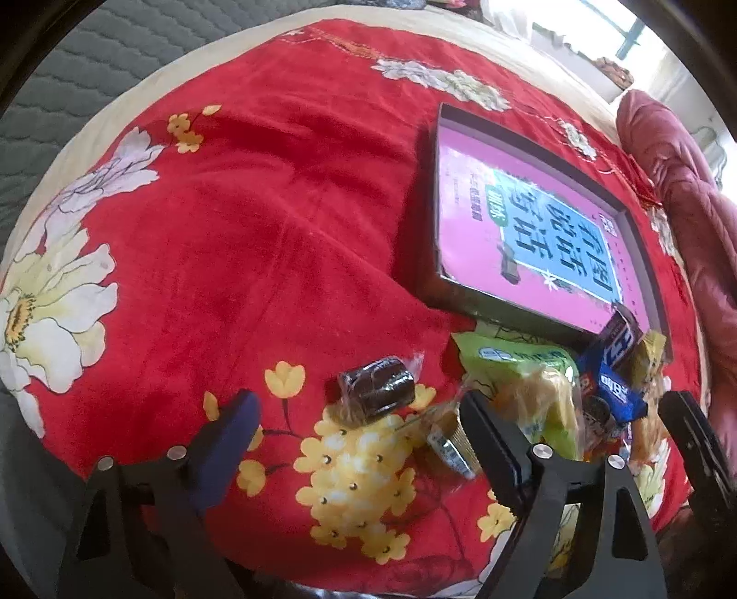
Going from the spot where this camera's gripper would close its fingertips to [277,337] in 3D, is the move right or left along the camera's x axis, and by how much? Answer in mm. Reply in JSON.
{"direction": "left", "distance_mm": 41}

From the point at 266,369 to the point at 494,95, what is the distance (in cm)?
47.4

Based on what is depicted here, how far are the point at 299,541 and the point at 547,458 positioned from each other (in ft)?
0.361

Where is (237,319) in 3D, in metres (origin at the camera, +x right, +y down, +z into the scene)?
(-0.063, 0.002, 0.134)

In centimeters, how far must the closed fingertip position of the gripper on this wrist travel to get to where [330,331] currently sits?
3.2

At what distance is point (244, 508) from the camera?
10.0 centimetres

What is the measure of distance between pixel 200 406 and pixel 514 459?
138 mm

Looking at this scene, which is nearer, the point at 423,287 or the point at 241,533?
the point at 241,533

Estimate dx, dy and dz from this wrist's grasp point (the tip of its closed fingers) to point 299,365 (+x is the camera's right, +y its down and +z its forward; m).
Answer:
(-0.030, -0.011, 0.001)

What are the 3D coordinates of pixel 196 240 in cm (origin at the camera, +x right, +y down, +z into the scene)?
(-9.8, -4.5, 14.4)

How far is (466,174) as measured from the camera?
218 millimetres

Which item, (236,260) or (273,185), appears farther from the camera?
(273,185)

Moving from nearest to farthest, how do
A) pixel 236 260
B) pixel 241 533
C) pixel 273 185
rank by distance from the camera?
1. pixel 241 533
2. pixel 236 260
3. pixel 273 185

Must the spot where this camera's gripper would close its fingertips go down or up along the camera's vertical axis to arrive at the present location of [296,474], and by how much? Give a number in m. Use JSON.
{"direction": "down", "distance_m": 0.036}

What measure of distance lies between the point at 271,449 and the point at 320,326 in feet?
0.210

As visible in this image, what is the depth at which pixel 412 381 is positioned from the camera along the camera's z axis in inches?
4.87

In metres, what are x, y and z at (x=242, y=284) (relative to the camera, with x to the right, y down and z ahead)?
(-0.063, -0.016, 0.139)

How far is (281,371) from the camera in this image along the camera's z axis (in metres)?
0.129

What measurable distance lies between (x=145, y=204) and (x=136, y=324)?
3.53 inches

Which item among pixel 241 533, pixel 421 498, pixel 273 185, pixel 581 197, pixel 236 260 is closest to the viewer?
pixel 241 533

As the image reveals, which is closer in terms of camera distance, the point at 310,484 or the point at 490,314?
the point at 310,484

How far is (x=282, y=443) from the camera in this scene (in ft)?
0.378

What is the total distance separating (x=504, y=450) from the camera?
7.1 cm

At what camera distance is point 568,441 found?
0.101 m

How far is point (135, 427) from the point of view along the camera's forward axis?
10.6 cm

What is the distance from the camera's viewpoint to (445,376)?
0.487ft

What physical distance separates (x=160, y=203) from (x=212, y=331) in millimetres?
107
